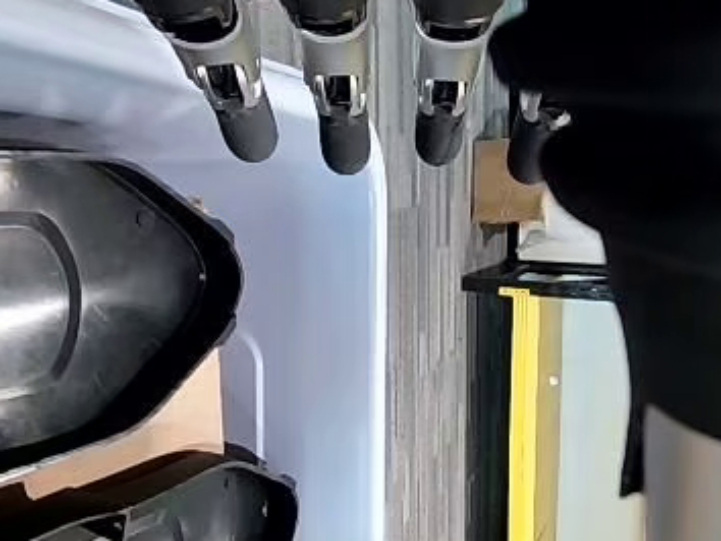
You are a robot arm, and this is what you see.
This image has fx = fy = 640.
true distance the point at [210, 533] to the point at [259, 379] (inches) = 3.7
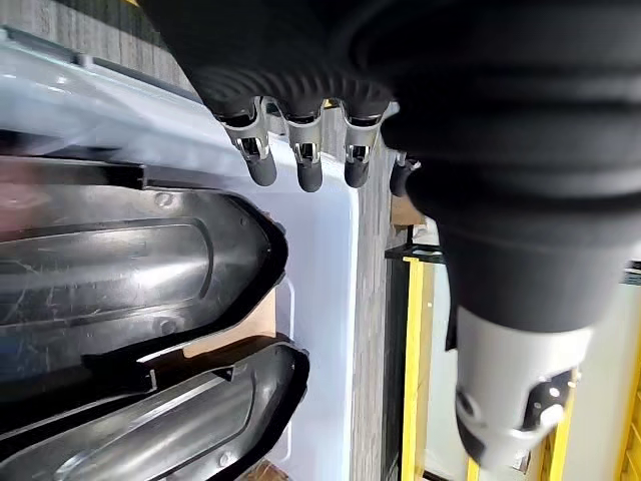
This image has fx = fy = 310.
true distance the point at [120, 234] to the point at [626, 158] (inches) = 11.1
